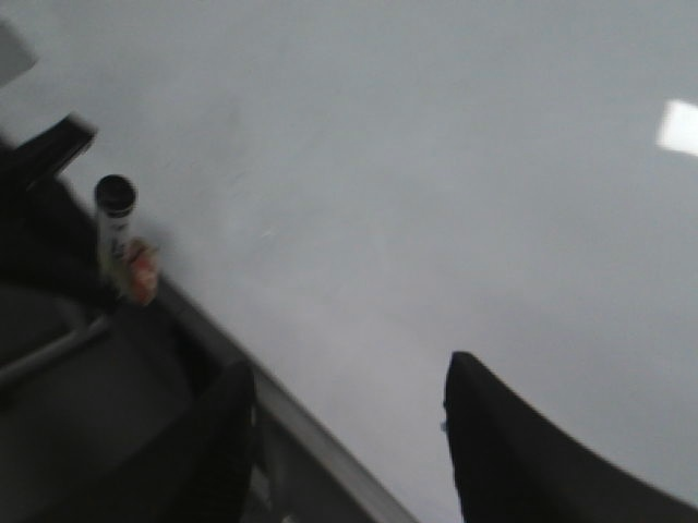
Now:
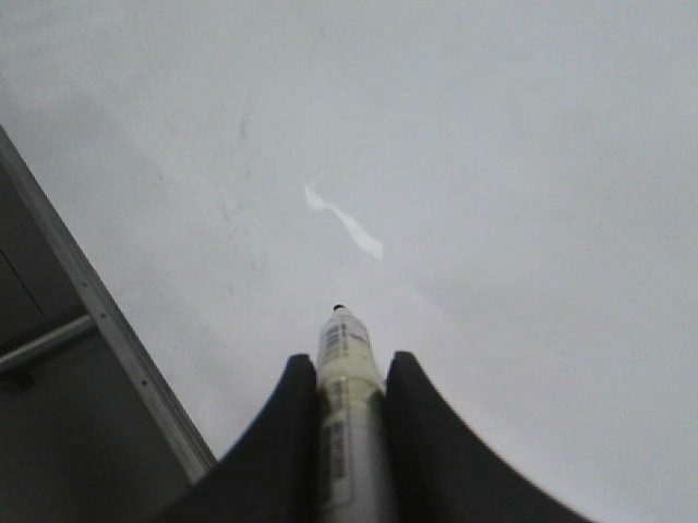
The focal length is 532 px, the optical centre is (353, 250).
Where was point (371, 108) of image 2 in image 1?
[330, 98]
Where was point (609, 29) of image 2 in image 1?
[479, 32]
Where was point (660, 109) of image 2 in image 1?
[512, 77]
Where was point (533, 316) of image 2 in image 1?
[450, 215]
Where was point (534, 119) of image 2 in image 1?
[440, 92]
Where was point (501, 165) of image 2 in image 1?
[421, 123]
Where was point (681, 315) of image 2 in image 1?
[534, 196]
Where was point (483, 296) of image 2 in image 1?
[418, 209]
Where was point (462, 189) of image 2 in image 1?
[398, 142]
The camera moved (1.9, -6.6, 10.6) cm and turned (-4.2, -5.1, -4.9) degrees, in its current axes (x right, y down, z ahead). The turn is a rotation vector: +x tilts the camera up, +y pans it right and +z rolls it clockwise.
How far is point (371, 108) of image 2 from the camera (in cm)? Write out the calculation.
In image 1: (330, 98)
Lens distortion: small
Corrected for the turn = (330, 98) rotated by (4.2, 5.1, 4.9) degrees = (392, 55)
Shift in y = 55 − 108 = -53 px
Pixels from centre = 55 − 250 = -195 px
Depth = (focal length × move down − pixels from centre × move ahead) / shift = (532 × (-6.6) − (-195) × 10.6) / (-53) = (-3511.2 − (-2067)) / (-53) = -1444.2 / (-53) = 27.2 cm
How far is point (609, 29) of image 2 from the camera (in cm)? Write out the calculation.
In image 1: (479, 32)
Lens distortion: small
Corrected for the turn = (479, 32) rotated by (4.2, 5.1, 4.9) degrees = (557, -7)
Shift in x = 557 − 609 = -52 px
Pixels from centre = 557 − 353 = 204 px
Depth = (focal length × move right − pixels from centre × move ahead) / shift = (532 × 1.9 − 204 × 10.6) / (-52) = (1010.8 − 2162.4) / (-52) = -1151.6 / (-52) = 22.1 cm
